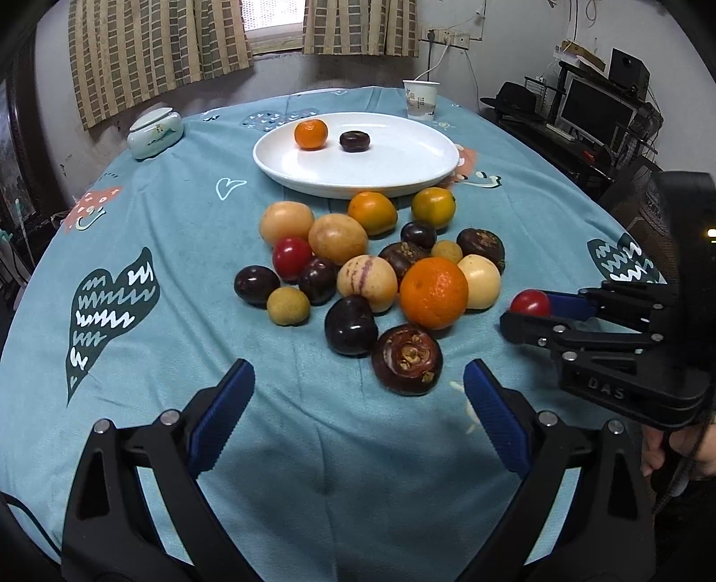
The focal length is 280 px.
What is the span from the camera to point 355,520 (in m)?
0.10

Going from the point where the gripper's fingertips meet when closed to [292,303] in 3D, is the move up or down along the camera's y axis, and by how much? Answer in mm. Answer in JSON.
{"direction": "up", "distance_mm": 22}

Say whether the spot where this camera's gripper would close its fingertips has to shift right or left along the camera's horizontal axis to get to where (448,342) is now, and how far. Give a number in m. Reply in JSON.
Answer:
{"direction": "right", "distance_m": 0.060}

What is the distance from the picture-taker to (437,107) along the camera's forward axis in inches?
20.25

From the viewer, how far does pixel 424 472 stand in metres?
0.12

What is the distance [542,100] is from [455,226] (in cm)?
143.4

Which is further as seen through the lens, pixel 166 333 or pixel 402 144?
pixel 402 144

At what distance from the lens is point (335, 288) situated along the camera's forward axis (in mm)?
195

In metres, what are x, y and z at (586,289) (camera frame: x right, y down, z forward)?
(0.164, 0.004, 0.146)

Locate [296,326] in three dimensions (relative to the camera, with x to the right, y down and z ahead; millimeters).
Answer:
(-41, 28, 179)

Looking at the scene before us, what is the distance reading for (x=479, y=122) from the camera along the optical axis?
449 mm

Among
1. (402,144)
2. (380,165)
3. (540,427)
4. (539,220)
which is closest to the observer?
(540,427)

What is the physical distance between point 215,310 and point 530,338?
216 mm

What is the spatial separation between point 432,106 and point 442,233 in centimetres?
36.6

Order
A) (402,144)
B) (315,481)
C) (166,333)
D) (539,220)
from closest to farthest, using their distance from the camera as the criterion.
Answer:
(315,481) < (166,333) < (539,220) < (402,144)

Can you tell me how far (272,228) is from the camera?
202mm

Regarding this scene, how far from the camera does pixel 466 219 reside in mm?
256

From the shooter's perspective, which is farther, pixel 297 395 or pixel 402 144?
pixel 402 144

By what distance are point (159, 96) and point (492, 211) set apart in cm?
134.3

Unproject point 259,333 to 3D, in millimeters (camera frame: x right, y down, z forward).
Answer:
(-66, 33, 174)

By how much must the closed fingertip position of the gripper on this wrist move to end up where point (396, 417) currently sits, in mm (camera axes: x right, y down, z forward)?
(22, 40, 10)

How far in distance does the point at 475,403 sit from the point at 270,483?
0.11 m

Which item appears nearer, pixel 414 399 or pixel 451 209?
pixel 414 399

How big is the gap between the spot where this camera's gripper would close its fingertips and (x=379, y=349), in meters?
0.02

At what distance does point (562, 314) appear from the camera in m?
0.16

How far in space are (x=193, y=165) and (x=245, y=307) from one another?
314 millimetres

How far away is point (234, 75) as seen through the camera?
2.692 ft
